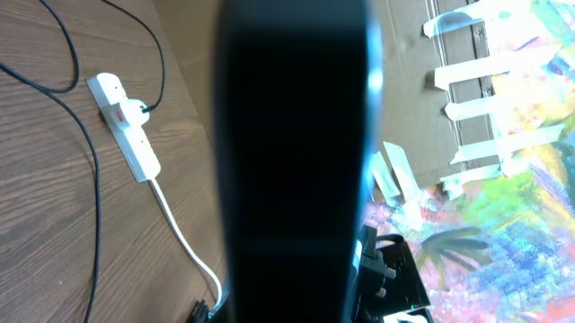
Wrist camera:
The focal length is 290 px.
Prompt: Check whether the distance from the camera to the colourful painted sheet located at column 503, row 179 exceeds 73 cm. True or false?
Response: true

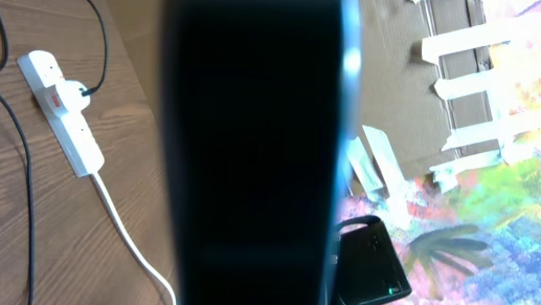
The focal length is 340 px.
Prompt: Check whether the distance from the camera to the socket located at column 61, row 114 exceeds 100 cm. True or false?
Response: false

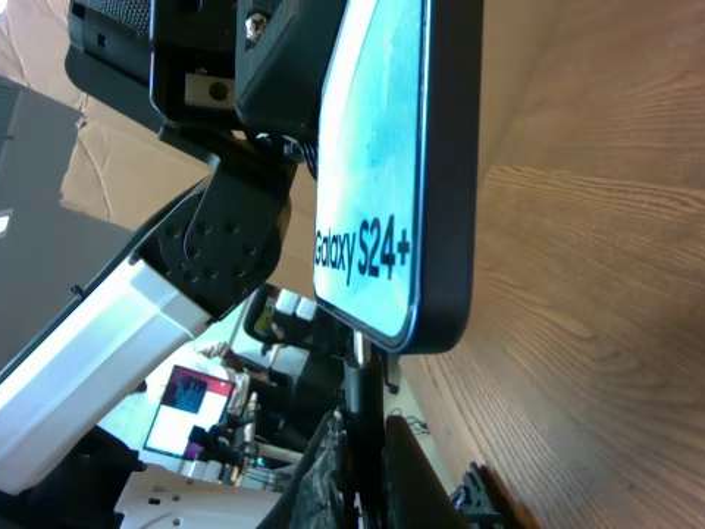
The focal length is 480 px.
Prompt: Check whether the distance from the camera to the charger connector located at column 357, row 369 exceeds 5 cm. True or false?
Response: true

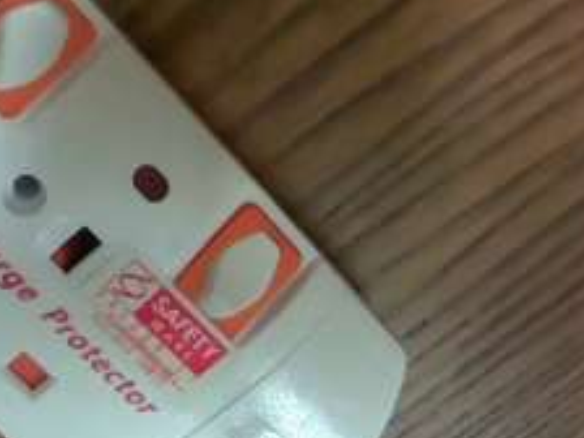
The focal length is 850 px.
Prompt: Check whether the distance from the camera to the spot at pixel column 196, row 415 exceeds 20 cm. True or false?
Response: false

